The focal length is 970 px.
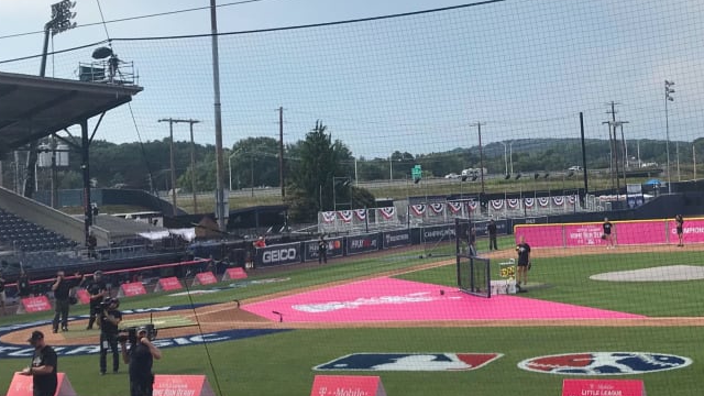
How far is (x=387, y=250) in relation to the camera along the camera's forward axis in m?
56.1

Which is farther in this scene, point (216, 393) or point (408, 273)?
point (408, 273)

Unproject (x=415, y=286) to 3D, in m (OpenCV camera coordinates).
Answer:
(2.31, 3.23, 34.99)

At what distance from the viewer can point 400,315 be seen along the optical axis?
2744 cm

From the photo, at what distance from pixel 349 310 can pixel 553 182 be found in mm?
12552

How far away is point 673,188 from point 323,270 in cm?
2230

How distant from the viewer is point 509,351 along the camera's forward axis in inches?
796

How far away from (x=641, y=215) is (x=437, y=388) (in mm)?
44008

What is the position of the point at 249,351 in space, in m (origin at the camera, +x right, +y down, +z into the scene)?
(-2.41, 3.59, 22.56)

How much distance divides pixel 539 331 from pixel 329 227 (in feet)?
113

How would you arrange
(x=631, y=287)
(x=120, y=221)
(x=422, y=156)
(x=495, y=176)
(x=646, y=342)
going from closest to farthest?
(x=422, y=156)
(x=646, y=342)
(x=495, y=176)
(x=631, y=287)
(x=120, y=221)

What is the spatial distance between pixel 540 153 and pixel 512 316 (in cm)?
1040

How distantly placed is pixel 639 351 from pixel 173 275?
2677cm

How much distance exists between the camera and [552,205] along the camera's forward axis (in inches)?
2613

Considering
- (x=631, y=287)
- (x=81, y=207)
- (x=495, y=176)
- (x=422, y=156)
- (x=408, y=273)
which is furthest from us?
(x=81, y=207)

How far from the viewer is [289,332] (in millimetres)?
25322

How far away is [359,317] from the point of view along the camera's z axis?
1094 inches

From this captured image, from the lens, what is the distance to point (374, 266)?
44.8 metres

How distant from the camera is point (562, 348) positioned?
790 inches

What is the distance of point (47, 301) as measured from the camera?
36379 millimetres

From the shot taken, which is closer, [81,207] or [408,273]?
[408,273]

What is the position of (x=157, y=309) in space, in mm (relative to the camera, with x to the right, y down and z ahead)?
(-6556, 3782, 32760)

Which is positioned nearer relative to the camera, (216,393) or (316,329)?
(216,393)
